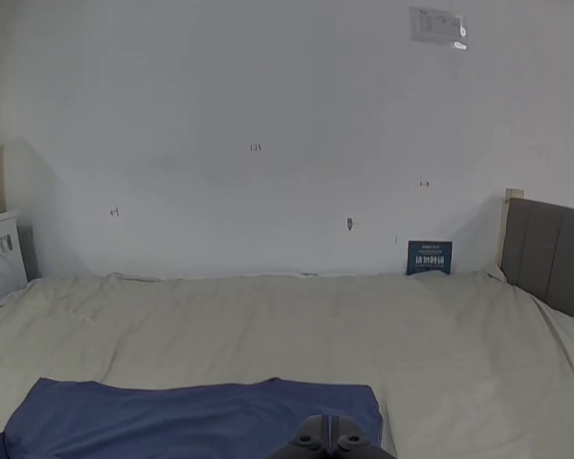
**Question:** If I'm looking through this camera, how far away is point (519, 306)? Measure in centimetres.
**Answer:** 65.5

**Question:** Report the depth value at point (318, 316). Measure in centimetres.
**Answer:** 74.2

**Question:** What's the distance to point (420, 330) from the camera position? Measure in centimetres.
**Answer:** 61.6

